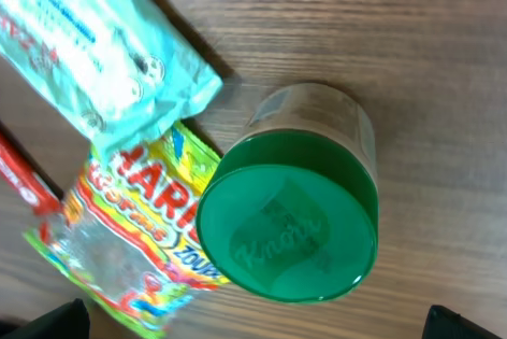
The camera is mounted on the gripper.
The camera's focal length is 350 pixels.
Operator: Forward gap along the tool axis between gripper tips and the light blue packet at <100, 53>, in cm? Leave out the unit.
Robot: 10.9
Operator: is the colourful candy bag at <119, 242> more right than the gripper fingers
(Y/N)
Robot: N
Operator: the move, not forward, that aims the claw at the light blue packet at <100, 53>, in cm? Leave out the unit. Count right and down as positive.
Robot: -7.6, -6.3
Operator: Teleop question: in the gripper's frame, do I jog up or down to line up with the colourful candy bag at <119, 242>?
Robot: down
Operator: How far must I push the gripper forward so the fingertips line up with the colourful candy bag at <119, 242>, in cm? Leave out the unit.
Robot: 12.8
